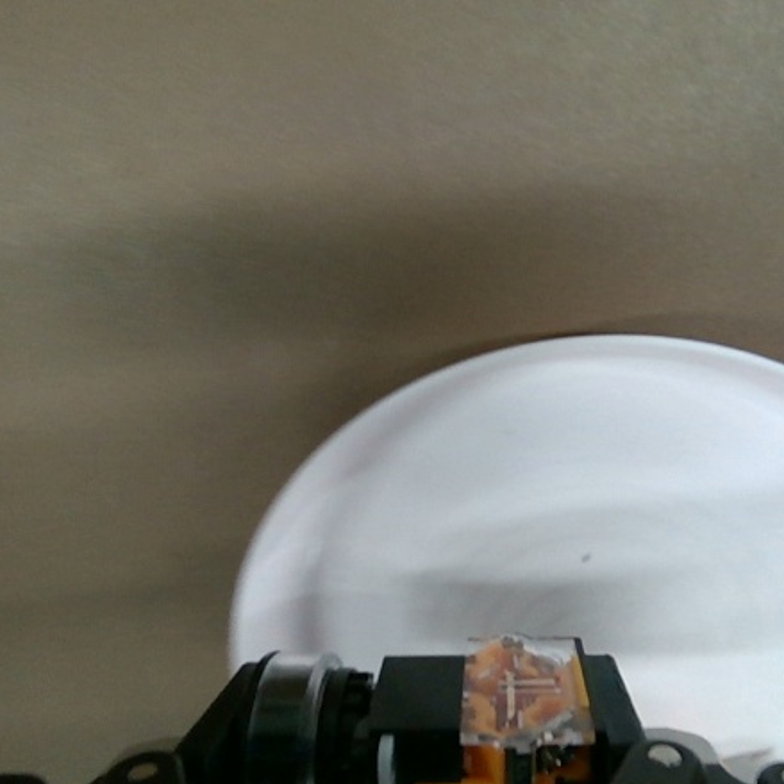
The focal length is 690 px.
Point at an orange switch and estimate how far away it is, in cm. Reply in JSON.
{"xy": [513, 742], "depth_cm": 11.5}
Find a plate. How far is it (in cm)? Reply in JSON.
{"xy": [754, 518], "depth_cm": 16.3}
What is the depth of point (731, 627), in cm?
17.5
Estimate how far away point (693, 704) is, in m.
0.184
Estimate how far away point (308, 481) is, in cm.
16.1
